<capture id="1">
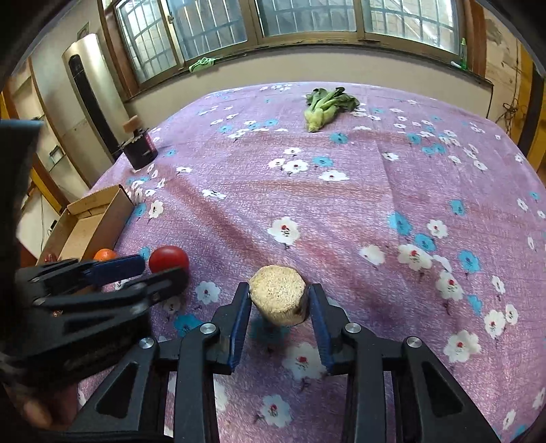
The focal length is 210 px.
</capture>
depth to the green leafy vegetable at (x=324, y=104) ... 26.6cm
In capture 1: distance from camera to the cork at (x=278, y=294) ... 10.9cm
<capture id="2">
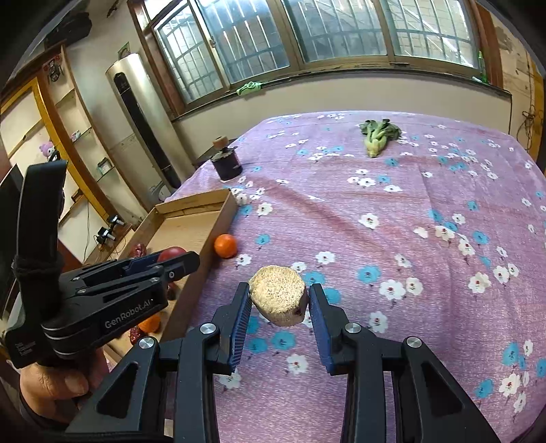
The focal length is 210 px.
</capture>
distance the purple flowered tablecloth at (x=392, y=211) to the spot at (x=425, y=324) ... 14.6cm
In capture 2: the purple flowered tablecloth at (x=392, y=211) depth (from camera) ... 23.8cm
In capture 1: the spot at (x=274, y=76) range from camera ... 96.4cm
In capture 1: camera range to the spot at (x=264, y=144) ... 25.6cm
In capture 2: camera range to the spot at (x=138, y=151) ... 167.0cm
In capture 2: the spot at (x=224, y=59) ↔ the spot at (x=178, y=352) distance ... 197.9cm
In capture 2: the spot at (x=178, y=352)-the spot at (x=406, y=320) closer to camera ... the spot at (x=178, y=352)
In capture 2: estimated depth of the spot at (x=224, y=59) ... 125.9cm
